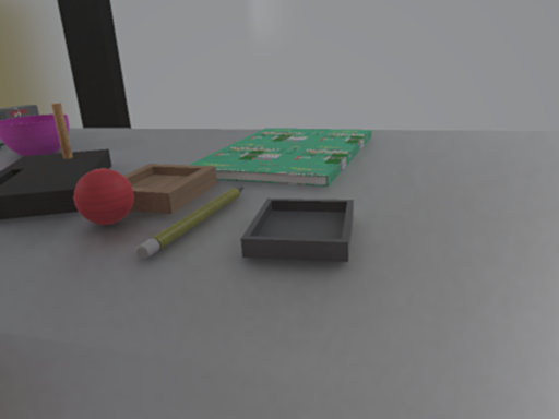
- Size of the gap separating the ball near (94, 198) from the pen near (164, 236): 4 centimetres
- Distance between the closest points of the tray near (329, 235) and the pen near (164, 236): 4 centimetres
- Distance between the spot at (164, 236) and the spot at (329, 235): 10 centimetres
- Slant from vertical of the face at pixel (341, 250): 0°
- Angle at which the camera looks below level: 20°
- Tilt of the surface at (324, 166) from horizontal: 0°
